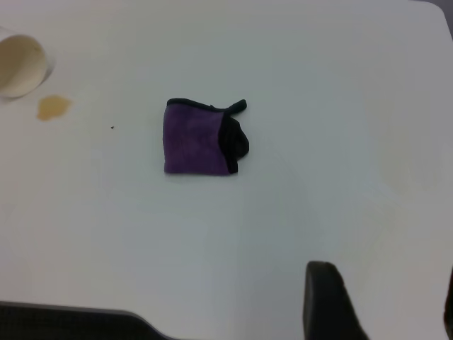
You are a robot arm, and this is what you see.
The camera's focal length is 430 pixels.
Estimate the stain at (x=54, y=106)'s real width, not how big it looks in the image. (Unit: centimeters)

about 4.5 cm

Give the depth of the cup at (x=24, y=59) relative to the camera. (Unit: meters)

about 0.621 m

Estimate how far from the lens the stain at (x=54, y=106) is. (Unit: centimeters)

about 60.7 cm

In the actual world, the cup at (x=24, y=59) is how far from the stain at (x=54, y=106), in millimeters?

about 84 mm

